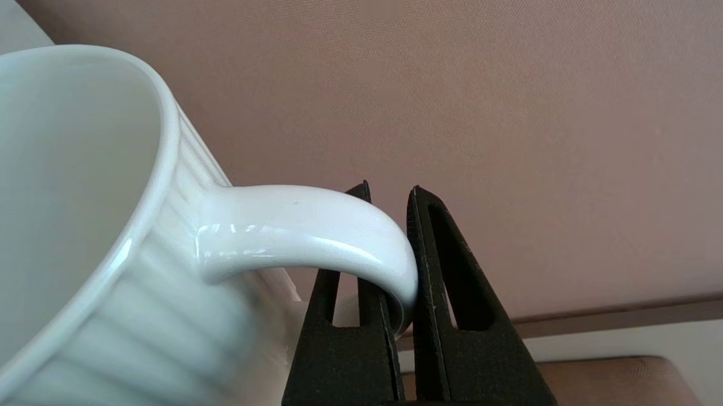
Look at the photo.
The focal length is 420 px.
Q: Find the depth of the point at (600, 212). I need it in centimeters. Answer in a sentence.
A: Relative to the camera, the point at (600, 212) sits at a depth of 32.5 centimeters.
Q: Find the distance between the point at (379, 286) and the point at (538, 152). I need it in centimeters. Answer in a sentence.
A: The real-world distance between the point at (379, 286) and the point at (538, 152) is approximately 24.7 centimeters.
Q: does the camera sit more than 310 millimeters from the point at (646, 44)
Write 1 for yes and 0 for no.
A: 0
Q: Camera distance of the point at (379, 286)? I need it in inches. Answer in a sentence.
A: Along the camera's viewing axis, the point at (379, 286) is 3.4 inches out.
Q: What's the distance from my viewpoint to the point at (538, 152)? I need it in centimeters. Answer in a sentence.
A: From where the picture was taken, the point at (538, 152) is about 29.5 centimeters away.
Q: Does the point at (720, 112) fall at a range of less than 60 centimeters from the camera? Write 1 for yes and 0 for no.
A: 1
